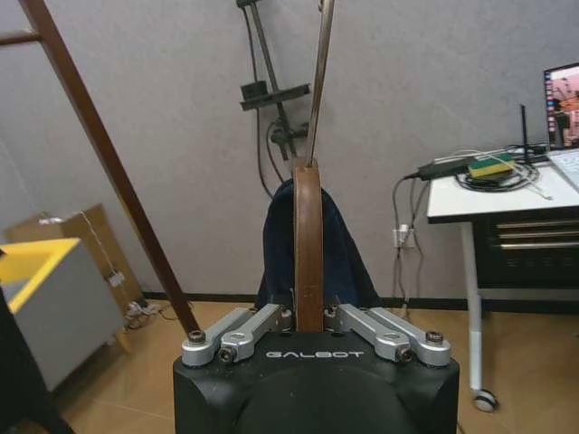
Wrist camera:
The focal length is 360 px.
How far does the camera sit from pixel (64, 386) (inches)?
~75.5 in
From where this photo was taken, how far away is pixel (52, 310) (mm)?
~1623 mm
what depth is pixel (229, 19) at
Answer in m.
~1.452 m
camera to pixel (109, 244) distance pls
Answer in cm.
~237.2 cm
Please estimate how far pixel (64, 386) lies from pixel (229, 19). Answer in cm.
~205.1 cm
